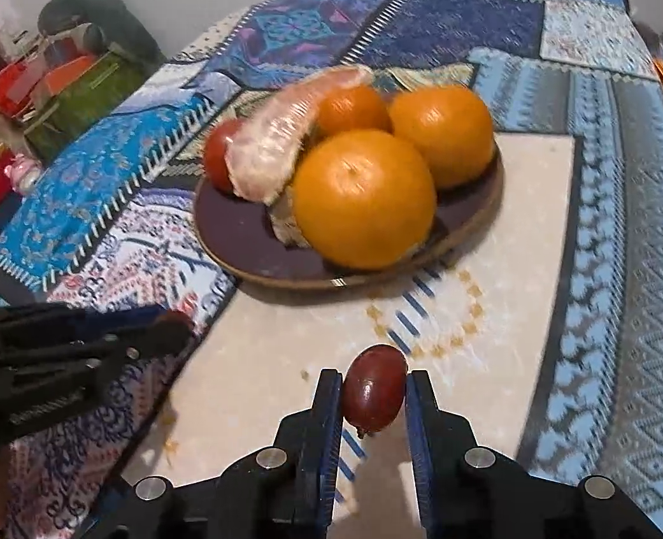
Prompt: How far away from the viewer does pixel (442, 323) sit?
Response: 174 mm

Prompt: what depth is pixel (423, 43) at
Response: 375 mm

Prompt: Pixel (298, 250) or pixel (286, 8): which one is farther away from the camera?
Response: pixel (286, 8)

Prompt: dist pixel (423, 43) to pixel (286, 8)?
Response: 235 mm

Prompt: Judging from the image, how far is pixel (442, 323) from pixel (204, 460)?
Response: 127 mm

Prompt: Figure out whether pixel (551, 129) or pixel (204, 460) is nearer the camera.
Response: pixel (204, 460)

